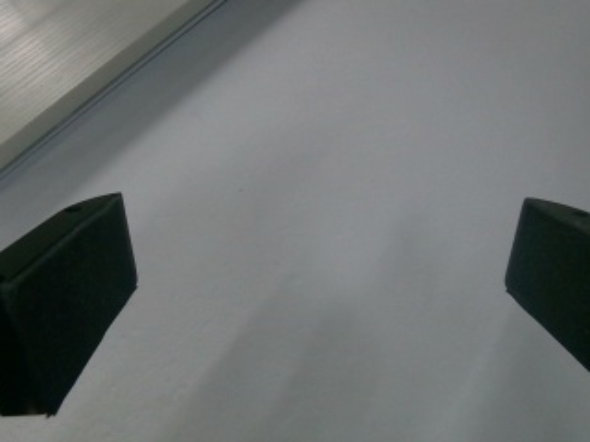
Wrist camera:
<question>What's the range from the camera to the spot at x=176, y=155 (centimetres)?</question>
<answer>18.3</answer>
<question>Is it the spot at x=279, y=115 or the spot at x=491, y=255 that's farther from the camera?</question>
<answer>spot at x=279, y=115</answer>
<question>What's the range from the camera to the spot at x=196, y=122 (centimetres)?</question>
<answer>19.3</answer>
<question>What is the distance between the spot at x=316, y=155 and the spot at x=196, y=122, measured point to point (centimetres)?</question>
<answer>6.2</answer>
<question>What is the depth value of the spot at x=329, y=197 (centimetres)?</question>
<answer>16.4</answer>
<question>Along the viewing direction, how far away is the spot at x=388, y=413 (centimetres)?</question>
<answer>12.2</answer>
